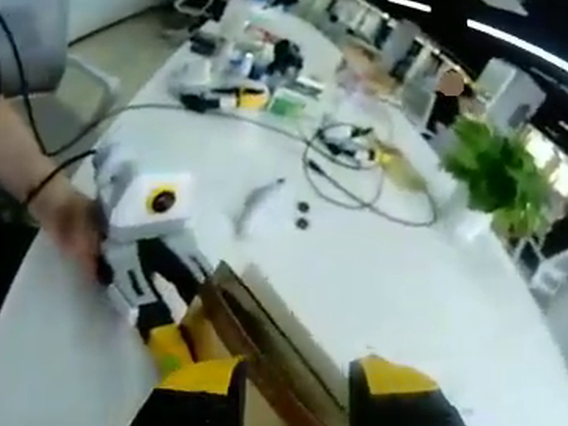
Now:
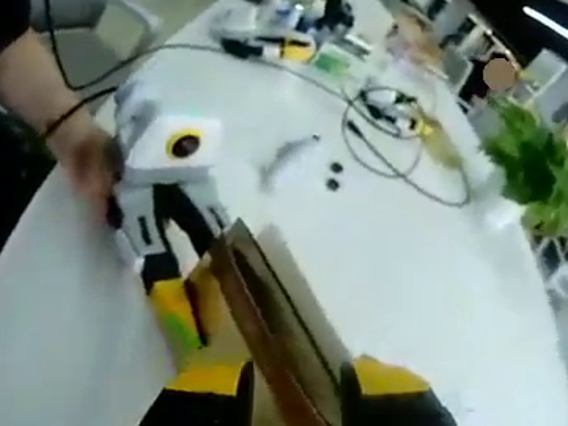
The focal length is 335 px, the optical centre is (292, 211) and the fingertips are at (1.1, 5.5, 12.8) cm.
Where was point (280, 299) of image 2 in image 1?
[269, 328]
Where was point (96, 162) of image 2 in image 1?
[80, 224]
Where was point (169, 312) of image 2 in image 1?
[167, 353]
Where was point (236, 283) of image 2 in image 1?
[227, 318]
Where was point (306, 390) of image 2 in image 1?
[306, 405]
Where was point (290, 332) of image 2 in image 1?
[283, 355]
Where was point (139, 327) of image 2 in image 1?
[138, 376]
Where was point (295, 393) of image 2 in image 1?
[296, 409]
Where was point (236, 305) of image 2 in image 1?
[229, 338]
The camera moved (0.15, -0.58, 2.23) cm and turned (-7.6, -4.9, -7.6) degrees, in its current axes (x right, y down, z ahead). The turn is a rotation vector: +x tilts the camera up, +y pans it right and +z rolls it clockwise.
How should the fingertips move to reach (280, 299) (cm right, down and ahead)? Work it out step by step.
Match in image 1: (269, 328)
Lens distortion: too large to triangulate
Estimated depth ~ 15.2 cm
Right of the camera = (x - centre x) * depth / focal length = (280 - 292) * 15.2 / 335 = -0.5 cm
Down from the camera = (y - centre y) * depth / focal length = (299 - 211) * 15.2 / 335 = 4.0 cm
Offset = (right, down, depth) - fingertips = (-0.5, 4.0, 15.2) - (1.1, 5.5, 12.8) = (-1.6, -1.5, 2.4) cm
Between the fingers? no
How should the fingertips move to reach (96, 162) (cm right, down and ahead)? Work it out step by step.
Match in image 1: (80, 224)
Lens distortion: too large to triangulate
Estimated depth ~ 25.2 cm
Right of the camera ~ -16.9 cm
Down from the camera ~ -4.2 cm
Offset = (right, down, depth) - fingertips = (-16.9, -4.2, 25.2) - (1.1, 5.5, 12.8) = (-18.0, -9.7, 12.4) cm
Between the fingers? no
